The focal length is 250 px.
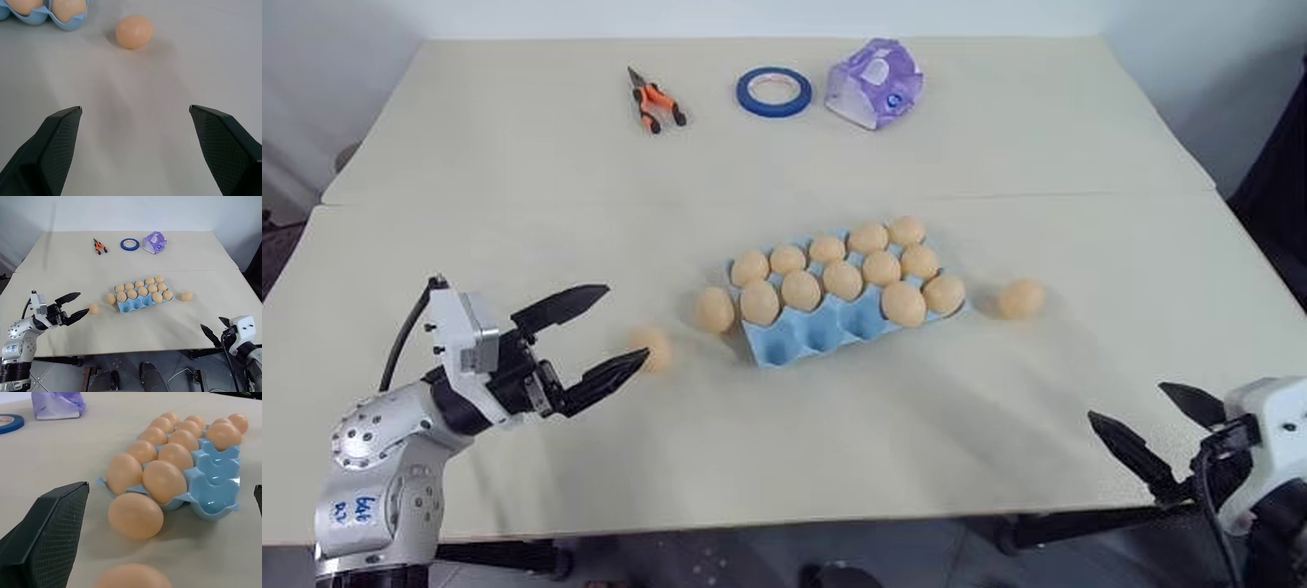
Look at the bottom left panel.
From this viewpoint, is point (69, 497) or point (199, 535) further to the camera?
point (199, 535)

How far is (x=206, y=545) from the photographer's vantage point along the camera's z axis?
20.4 centimetres

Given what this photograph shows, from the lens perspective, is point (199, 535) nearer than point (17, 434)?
Yes

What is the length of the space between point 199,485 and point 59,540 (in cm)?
19.3

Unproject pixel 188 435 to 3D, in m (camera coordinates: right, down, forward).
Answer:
(0.073, -0.070, 0.305)

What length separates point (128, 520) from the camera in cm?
20.7

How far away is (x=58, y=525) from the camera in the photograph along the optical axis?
0.245 ft

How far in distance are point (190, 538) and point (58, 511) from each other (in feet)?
0.528

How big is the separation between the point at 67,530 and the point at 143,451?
20.7 cm

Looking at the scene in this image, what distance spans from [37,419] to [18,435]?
0.311 feet

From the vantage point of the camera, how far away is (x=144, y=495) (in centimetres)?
23.6

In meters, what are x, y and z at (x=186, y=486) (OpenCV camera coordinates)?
(0.054, -0.003, 0.235)

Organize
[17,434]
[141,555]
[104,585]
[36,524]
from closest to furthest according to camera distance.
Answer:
[36,524], [104,585], [141,555], [17,434]

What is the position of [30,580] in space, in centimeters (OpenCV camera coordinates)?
(-2.4, 2.2, 6.2)

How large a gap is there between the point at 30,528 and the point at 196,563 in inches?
5.84

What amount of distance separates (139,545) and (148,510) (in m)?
0.031

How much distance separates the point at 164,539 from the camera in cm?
21.4

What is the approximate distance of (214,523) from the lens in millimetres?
229

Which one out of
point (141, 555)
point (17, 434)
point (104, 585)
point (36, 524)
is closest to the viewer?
point (36, 524)

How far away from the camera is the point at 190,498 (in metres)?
0.216

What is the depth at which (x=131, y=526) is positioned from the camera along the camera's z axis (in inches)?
8.13

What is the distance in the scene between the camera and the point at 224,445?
322 mm

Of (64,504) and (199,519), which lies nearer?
(64,504)
